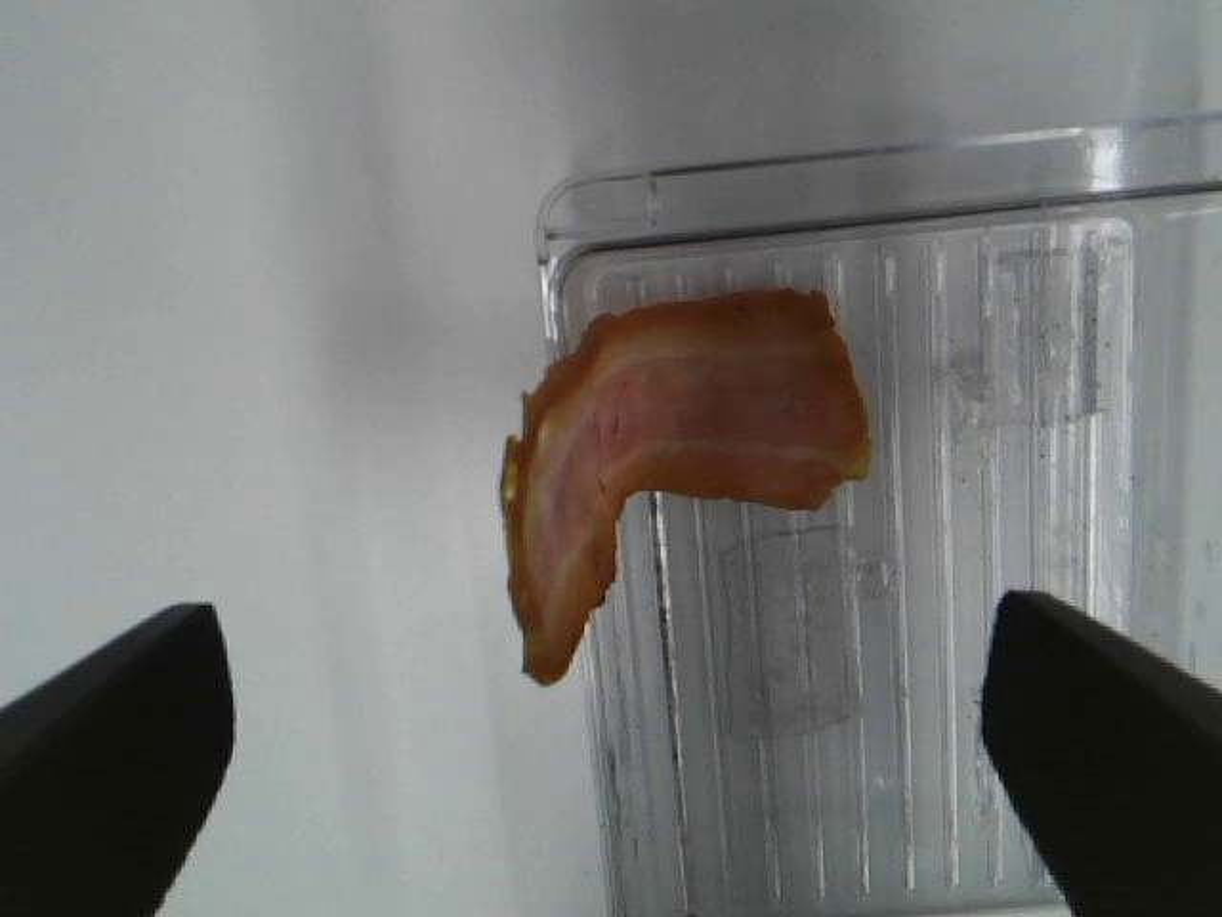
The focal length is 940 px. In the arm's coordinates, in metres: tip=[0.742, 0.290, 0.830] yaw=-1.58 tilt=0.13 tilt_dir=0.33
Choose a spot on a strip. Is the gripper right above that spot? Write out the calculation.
Strip: at (715, 400)
Where the gripper would land: (614, 523)
Gap right in the image ≈ 0.022 m
Gap up in the image ≈ 0.014 m
Image right, in the arm's axes = (cos(yaw), sin(yaw)) = (cos(-1.58), sin(-1.58)) = (-0.009, -1.000)
Image up, in the arm's axes = (-sin(yaw), cos(yaw)) = (1.000, -0.009)
Move = gap right × image right + gap up × image up = 0.022 × (-0.009, -1.000) + 0.014 × (1.000, -0.009) = (0.014, -0.022) m
Goal = tip + move = (0.742, 0.290) + (0.014, -0.022) = (0.756, 0.268) m
Distance to move = √(0.014² + (-0.022)²) = 0.026 m
Lined up (within 0.02 m)? 0.026 ≥ 0.02, so no
